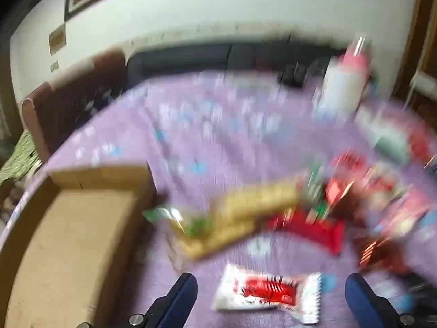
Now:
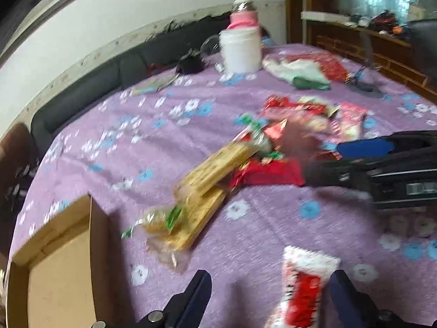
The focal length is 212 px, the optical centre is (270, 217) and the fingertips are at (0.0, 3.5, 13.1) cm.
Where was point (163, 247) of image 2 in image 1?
[176, 244]
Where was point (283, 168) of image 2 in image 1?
[323, 231]
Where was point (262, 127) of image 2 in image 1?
[325, 180]
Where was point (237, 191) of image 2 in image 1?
[269, 230]
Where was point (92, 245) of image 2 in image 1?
[129, 208]
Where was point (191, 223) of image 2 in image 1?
[211, 238]
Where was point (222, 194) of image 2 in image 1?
[253, 226]
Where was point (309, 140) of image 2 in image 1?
[362, 214]
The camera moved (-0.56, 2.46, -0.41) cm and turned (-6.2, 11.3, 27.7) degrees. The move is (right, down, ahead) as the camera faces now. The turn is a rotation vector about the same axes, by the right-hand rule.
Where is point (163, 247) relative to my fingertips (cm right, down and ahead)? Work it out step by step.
In image 1: (176, 244)
Lens distortion: too large to triangulate
Depth by eye ≈ 15.4 cm
Right of the camera ≈ -8.6 cm
Down from the camera ≈ 2.4 cm
Offset = (right, down, depth) − fingertips = (-8.6, 2.4, 15.4) − (0.0, 3.5, 13.1) = (-8.6, -1.1, 2.3) cm
Is that point where the fingertips would close? no
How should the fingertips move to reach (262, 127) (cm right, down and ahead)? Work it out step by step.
In image 1: (325, 180)
Lens distortion: too large to triangulate
Depth by eye ≈ 21.7 cm
Right of the camera ≈ -0.8 cm
Down from the camera ≈ -9.8 cm
Offset = (right, down, depth) − fingertips = (-0.8, -9.8, 21.7) − (0.0, 3.5, 13.1) = (-0.8, -13.3, 8.6) cm
Is that point where the fingertips would close? no
